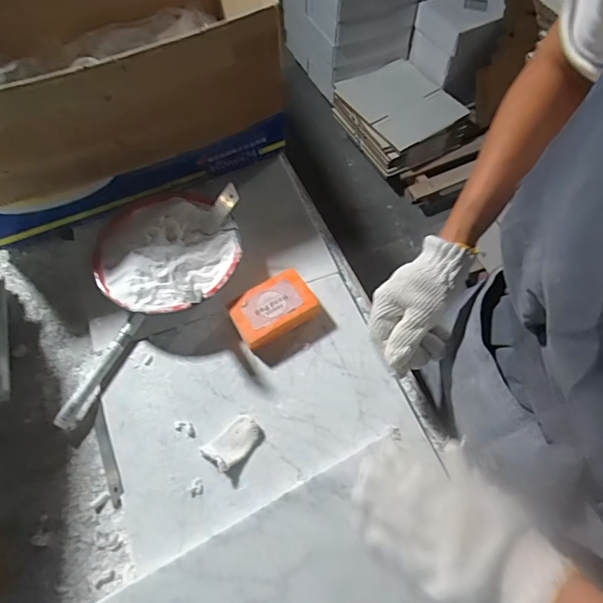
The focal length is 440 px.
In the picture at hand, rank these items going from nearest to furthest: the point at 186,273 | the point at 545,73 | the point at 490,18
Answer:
the point at 545,73 < the point at 186,273 < the point at 490,18

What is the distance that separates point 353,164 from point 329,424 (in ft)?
4.436

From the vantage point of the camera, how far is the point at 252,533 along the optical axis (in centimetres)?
39.3

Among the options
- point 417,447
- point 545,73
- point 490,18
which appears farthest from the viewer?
point 490,18

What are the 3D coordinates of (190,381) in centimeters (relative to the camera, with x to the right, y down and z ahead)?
(-12.2, 8.8, 48.3)

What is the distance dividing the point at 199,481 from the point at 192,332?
0.541 feet

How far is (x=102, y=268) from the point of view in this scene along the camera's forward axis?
50.2 cm

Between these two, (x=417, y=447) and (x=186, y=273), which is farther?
(x=186, y=273)

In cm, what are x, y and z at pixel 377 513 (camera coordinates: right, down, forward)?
(6.8, 18.9, 39.2)

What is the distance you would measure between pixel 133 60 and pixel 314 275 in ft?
0.986

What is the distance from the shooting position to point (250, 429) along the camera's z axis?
0.455 m

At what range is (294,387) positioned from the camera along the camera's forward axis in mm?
480

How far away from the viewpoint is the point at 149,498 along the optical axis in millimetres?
423

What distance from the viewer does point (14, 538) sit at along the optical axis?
420 mm

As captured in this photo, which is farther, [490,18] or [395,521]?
[490,18]

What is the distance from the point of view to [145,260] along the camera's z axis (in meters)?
0.500

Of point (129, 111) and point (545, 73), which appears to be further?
point (129, 111)

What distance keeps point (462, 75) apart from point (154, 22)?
1295 millimetres

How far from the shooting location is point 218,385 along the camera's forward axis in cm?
47.9

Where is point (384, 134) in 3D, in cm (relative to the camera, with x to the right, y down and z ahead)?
(29.7, -59.6, 156.8)

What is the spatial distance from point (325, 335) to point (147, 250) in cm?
22.8

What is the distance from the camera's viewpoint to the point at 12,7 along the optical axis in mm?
643

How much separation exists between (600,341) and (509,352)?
0.542 feet
